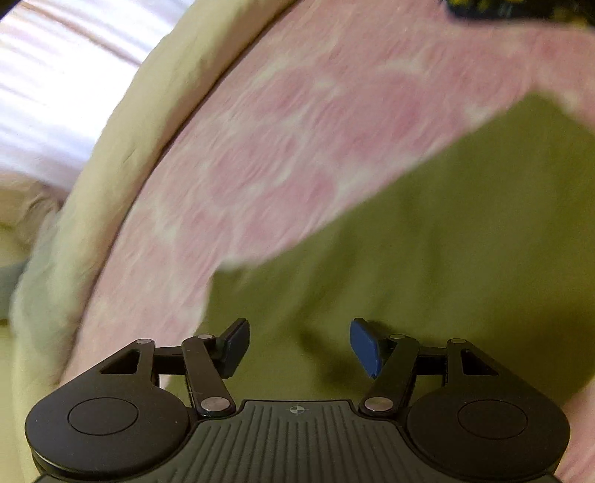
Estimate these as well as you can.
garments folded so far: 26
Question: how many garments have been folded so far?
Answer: 26 garments have been folded so far.

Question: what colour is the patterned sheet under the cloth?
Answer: It's pink with a paler whitish pattern.

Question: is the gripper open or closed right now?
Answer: The gripper is open.

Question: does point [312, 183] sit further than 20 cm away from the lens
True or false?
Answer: true

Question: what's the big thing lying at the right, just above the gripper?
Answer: a piece of olive green fabric

